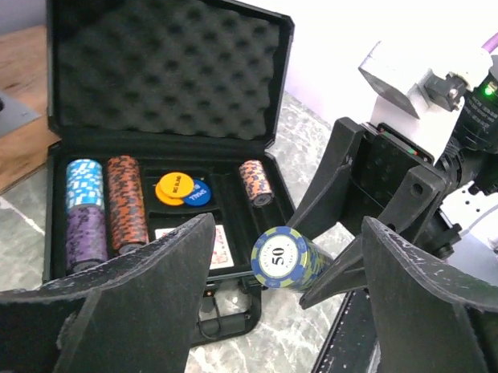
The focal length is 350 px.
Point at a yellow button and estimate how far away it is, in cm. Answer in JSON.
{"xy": [175, 184], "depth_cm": 50.6}
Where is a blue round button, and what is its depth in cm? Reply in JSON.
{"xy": [198, 196], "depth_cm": 51.5}
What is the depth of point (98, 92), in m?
0.449
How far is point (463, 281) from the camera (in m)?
0.081
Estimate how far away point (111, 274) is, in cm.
8.1
